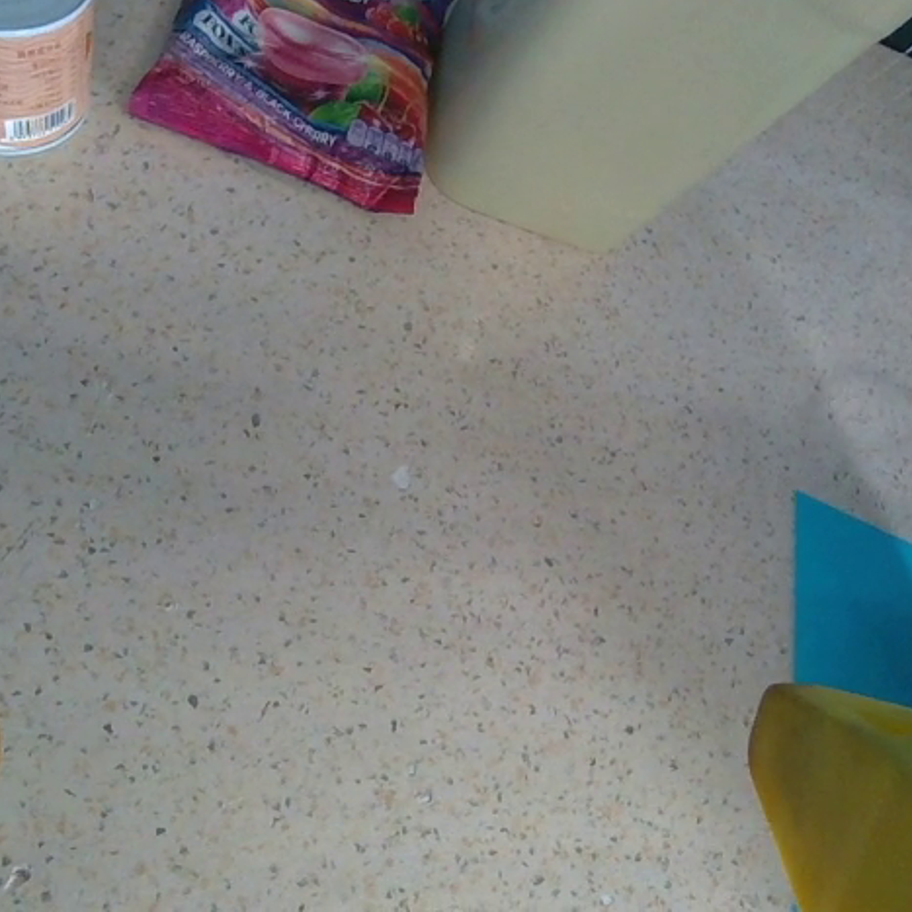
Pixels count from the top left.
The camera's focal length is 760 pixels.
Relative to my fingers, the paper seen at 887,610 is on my right.
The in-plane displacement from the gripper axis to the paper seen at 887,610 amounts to 26.4 centimeters right and 17.8 centimeters down.
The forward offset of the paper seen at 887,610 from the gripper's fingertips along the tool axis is 24.1 centimeters.
